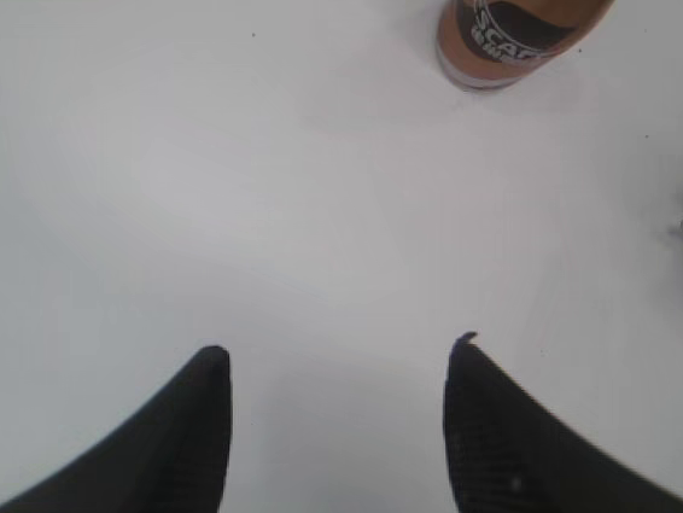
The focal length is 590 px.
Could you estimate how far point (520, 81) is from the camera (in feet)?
1.089

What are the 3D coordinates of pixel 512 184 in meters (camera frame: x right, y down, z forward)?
(0.094, -0.040, 0.330)

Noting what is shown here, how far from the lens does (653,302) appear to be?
344mm

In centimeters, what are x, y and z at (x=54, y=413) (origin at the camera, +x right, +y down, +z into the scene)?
(-13.8, 7.5, 28.8)

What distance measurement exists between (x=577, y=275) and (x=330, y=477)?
0.567ft

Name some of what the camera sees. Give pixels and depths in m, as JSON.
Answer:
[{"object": "coffee bottle", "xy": [526, 21], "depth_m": 0.247}]

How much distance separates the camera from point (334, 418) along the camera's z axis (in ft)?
1.020

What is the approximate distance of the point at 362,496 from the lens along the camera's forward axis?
1.026ft

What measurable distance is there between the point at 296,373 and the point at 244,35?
0.178 m

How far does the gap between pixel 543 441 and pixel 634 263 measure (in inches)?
11.51

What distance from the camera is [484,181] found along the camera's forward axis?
32.8 cm

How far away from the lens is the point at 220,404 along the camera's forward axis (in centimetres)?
10.8

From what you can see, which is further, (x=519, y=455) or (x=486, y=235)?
(x=486, y=235)

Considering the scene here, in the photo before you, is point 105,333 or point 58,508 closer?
point 58,508

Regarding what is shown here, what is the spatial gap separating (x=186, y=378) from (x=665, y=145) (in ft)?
1.097

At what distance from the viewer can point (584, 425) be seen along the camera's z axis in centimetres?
33.5

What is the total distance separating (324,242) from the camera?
31.2cm

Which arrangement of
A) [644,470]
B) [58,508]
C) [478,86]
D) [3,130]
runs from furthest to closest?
[644,470] → [478,86] → [3,130] → [58,508]
